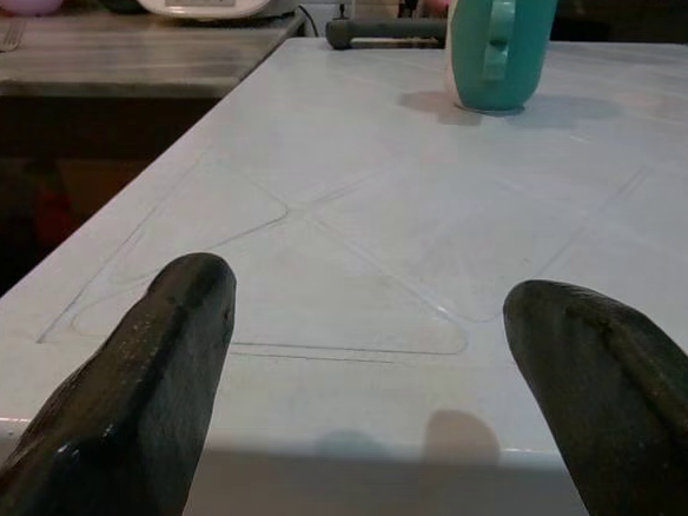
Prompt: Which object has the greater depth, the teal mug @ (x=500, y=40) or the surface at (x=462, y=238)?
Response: The teal mug @ (x=500, y=40) sits farther back.

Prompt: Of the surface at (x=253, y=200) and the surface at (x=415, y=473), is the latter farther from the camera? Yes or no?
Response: no

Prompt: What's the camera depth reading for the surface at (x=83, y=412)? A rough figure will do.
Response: About 6cm from the camera.

